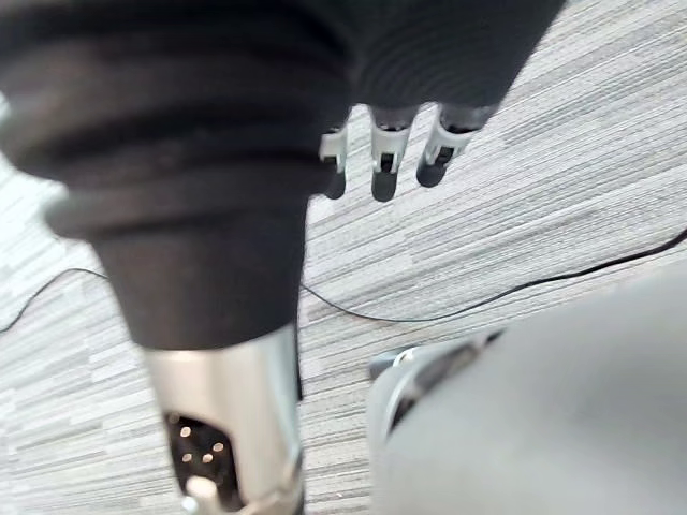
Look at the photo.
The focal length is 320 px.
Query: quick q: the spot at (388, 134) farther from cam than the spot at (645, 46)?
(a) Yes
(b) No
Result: b
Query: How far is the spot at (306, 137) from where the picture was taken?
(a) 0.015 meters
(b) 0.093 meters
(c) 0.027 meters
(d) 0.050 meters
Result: d
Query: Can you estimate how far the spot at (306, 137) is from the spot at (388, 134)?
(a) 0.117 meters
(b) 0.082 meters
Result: b
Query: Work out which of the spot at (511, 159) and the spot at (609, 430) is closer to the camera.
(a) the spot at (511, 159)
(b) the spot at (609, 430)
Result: b
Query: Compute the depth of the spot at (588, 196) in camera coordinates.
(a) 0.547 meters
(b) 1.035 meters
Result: a
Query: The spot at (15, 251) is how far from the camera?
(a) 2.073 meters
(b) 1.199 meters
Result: b
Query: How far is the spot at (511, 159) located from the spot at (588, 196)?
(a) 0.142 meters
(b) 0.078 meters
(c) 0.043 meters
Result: a
